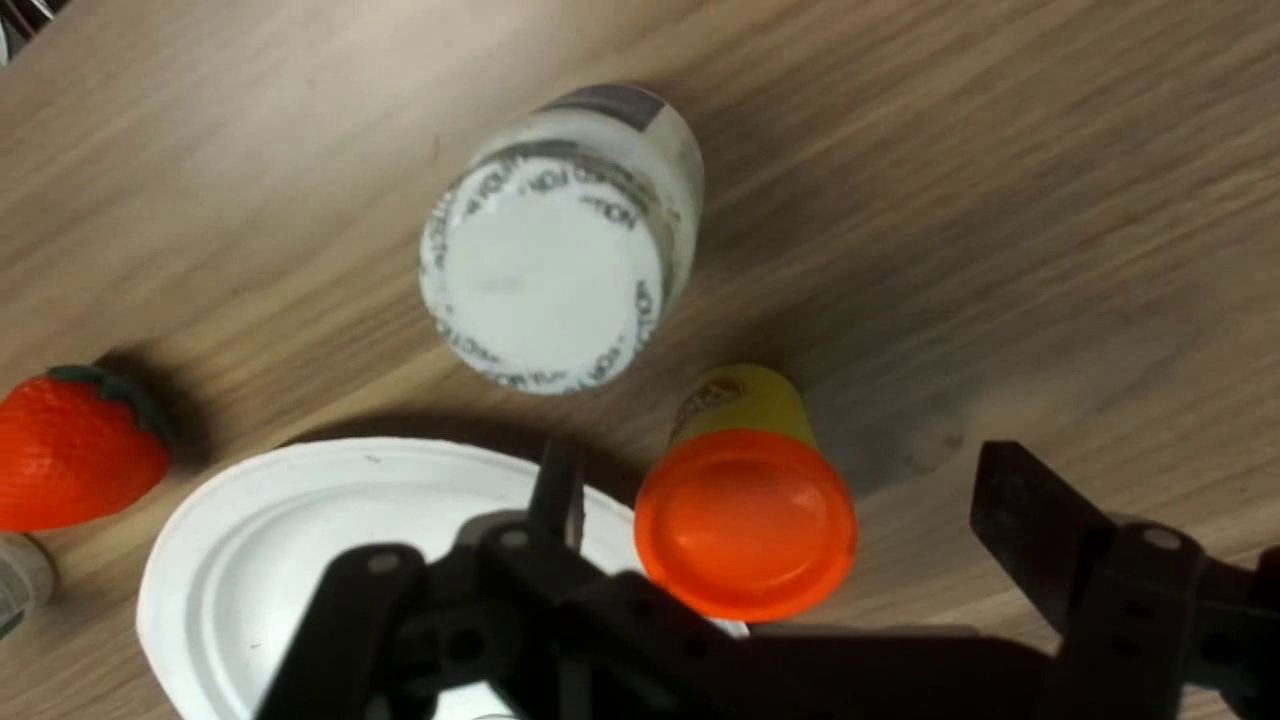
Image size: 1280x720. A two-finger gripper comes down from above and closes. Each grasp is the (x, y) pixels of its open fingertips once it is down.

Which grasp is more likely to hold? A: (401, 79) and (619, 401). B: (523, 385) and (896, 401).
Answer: A

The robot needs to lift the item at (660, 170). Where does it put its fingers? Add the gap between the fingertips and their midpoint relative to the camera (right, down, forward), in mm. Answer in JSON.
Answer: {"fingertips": [[435, 119], [717, 316]], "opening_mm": 65, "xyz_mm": [-12, -27, 141]}

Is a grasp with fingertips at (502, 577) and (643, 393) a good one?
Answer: No

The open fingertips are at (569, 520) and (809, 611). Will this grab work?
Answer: No

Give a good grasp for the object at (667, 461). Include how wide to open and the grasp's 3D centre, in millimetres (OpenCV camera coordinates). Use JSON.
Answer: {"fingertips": [[607, 461], [886, 457]], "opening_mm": 73, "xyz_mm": [26, 25, 193]}

